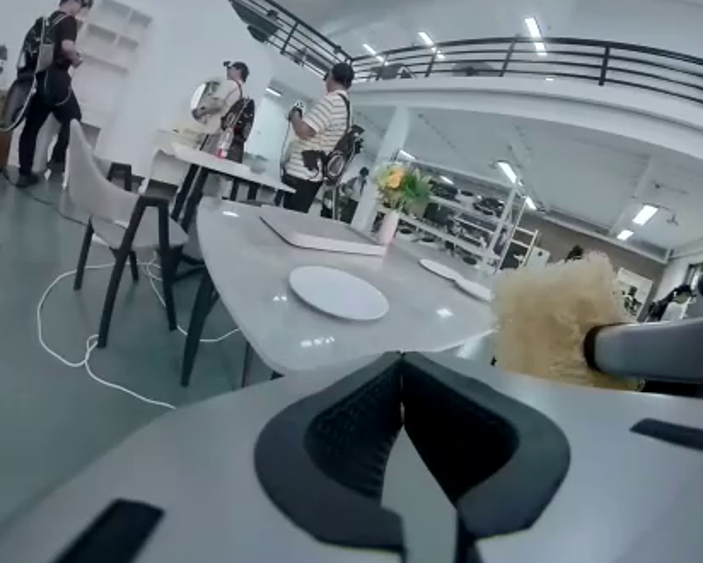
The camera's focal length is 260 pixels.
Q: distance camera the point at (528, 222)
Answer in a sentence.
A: Relative to the camera, the point at (528, 222) sits at a depth of 4590 mm.
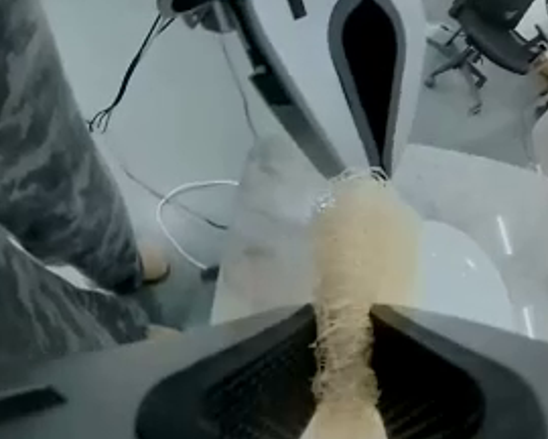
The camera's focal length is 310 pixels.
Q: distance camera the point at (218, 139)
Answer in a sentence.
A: Relative to the camera, the point at (218, 139) sits at a depth of 1127 mm.
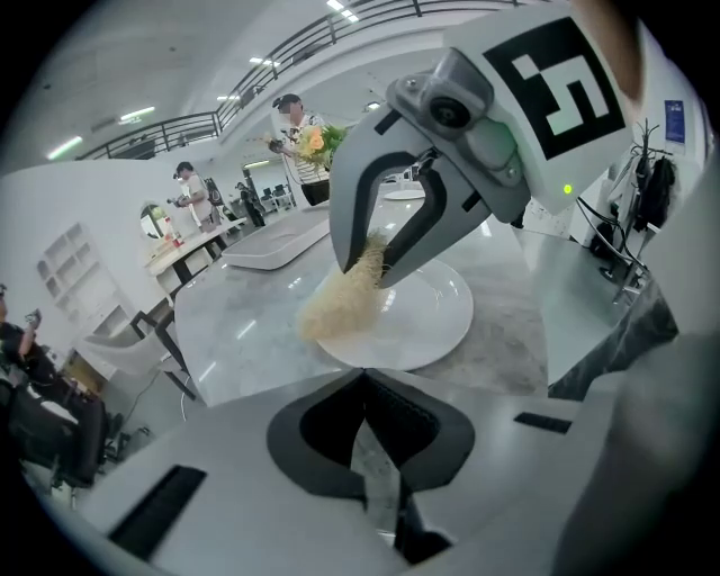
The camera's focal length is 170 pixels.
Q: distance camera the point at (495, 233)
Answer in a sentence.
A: Relative to the camera, the point at (495, 233) sits at a depth of 243 mm.
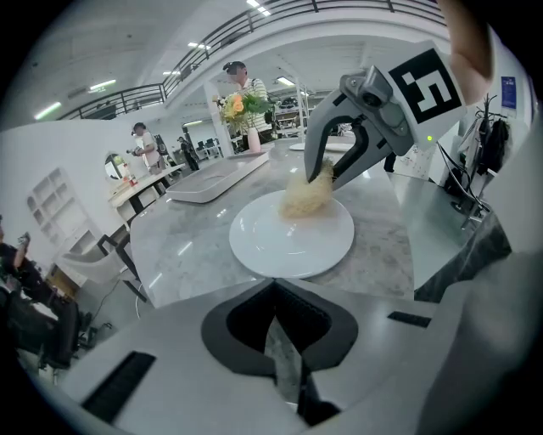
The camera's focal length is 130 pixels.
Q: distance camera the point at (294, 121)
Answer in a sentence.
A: Relative to the camera, the point at (294, 121) sits at a depth of 2266 mm.
